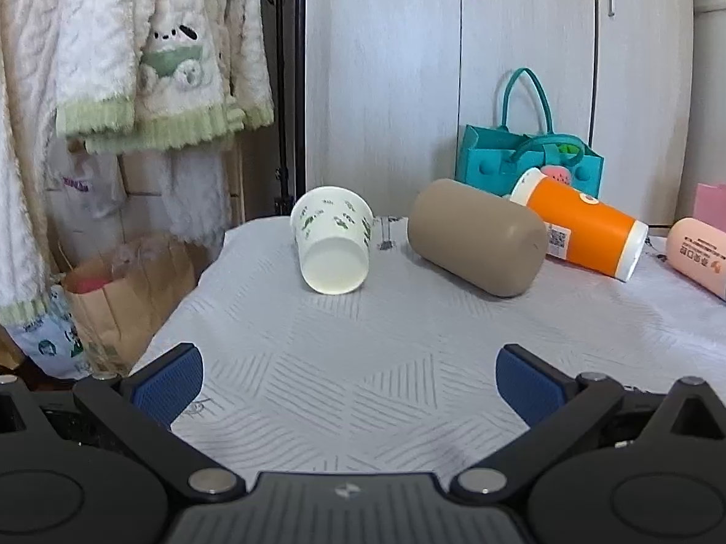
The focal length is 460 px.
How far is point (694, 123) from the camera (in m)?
0.98
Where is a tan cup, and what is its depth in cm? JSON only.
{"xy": [473, 245], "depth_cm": 34.7}
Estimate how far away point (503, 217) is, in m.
0.34
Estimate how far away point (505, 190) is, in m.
0.85
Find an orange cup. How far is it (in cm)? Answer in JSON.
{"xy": [578, 229], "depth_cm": 39.1}
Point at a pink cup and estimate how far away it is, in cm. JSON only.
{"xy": [714, 261], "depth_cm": 34.1}
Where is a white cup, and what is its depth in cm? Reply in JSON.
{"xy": [332, 245], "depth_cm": 34.5}
